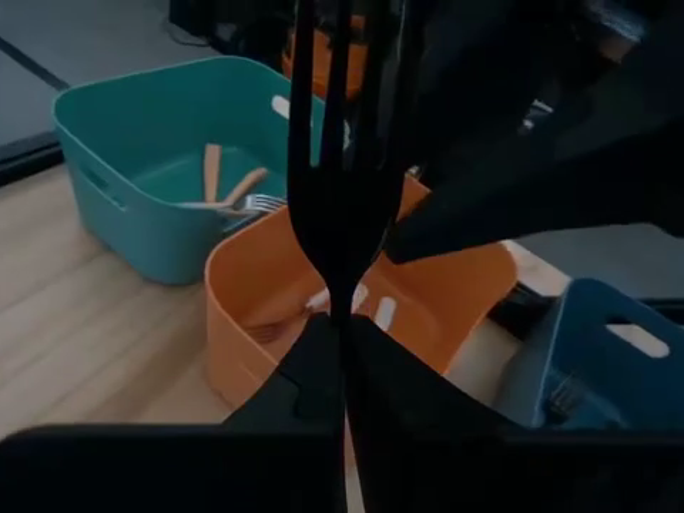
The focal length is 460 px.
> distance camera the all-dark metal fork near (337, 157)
roughly 0.093 m
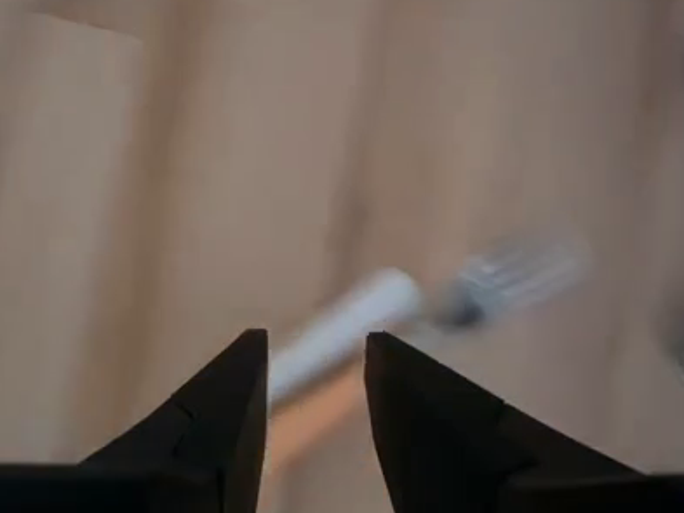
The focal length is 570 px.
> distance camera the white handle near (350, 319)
roughly 0.229 m
